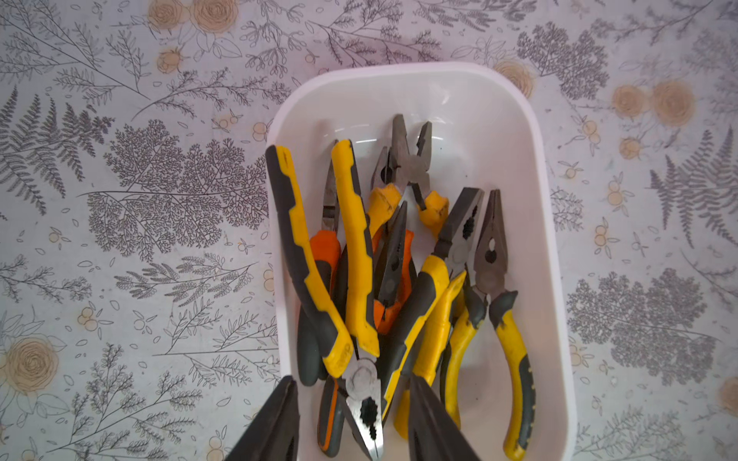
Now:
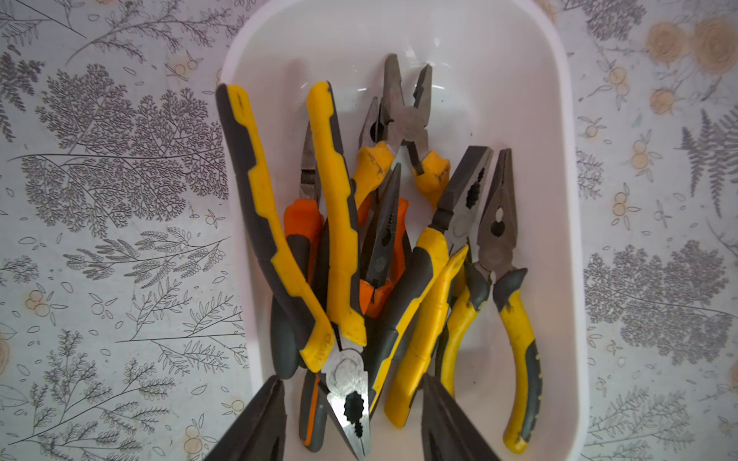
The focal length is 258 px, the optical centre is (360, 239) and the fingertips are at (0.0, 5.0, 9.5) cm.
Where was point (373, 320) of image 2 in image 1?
[384, 336]
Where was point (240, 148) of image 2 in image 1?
[283, 192]
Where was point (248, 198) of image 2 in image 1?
[288, 231]
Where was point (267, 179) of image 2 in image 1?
[302, 216]
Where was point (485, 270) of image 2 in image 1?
[481, 292]
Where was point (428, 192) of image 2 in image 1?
[430, 225]
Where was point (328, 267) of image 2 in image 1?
[346, 288]
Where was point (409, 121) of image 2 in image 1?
[413, 166]
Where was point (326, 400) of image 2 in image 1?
[345, 403]
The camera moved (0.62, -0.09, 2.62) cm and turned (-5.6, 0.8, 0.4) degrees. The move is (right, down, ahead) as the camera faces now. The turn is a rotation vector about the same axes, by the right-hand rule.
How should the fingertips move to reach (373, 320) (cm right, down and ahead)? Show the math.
In image 1: (384, 336)
Lens distortion: small, but non-square pixels can throw off triangulation
Depth ≈ 15.1 cm
Right of the camera ≈ 0.8 cm
Down from the camera ≈ 4.4 cm
Offset = (right, down, depth) - fingertips = (0.8, 4.4, 15.1) - (0.0, 5.0, 9.5) = (0.8, -0.6, 5.6) cm
Would closing now pinch that exact spot? no
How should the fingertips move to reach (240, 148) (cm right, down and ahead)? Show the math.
In image 1: (283, 192)
Lens distortion: small
Without the rotation = (283, 192) rotated by (5.6, -0.8, -0.4) degrees = (277, 166)
Disparity in x = 277 - 240 = 37 px
Pixels from centre = 277 - 360 = -83 px
Depth = (focal length · move right - pixels from centre · move ahead) / disparity = (258 · 0.62 - (-83) · 2.62) / 37 = (159.96 - (-217.46)) / 37 = 377.42 / 37 = 10.2 cm
Right of the camera ≈ -4.7 cm
Down from the camera ≈ -3.4 cm
Offset = (right, down, depth) - fingertips = (-4.7, -3.4, 10.2) - (0.0, 5.0, 9.5) = (-4.7, -8.4, 0.7) cm
Would closing now pinch that exact spot? no
